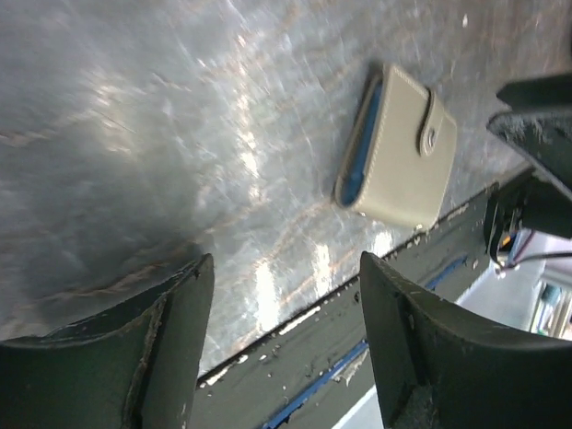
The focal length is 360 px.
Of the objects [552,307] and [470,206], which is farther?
[552,307]

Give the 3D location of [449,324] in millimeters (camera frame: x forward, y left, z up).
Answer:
(77, -35, -24)

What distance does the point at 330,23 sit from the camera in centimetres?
16.2

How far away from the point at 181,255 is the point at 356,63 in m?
0.126

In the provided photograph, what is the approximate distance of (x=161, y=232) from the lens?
135 mm

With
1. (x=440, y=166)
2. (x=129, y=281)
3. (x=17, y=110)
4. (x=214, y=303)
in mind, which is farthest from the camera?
(x=440, y=166)

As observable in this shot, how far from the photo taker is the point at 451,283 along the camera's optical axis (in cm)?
36.0

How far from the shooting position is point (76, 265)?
117 mm

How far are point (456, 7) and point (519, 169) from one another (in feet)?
0.906

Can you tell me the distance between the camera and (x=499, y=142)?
35.6cm

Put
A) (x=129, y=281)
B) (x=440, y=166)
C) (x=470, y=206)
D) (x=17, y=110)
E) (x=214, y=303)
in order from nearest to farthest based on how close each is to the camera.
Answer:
(x=17, y=110) < (x=129, y=281) < (x=214, y=303) < (x=440, y=166) < (x=470, y=206)

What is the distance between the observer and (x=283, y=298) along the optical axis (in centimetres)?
19.3

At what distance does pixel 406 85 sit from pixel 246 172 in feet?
0.335

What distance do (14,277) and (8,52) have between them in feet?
0.204

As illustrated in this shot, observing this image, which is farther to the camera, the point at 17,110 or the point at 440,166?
the point at 440,166

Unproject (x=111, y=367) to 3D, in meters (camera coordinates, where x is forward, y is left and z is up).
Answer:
(0.063, 0.031, -0.027)

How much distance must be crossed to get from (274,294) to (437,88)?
0.177 meters

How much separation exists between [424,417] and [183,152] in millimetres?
110

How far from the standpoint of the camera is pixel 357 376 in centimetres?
27.3

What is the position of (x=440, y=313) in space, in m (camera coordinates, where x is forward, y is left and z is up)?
(0.084, -0.037, -0.023)

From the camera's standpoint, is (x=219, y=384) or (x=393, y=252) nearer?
(x=219, y=384)

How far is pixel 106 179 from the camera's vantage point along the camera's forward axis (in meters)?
0.116

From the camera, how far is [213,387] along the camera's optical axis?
0.572 ft
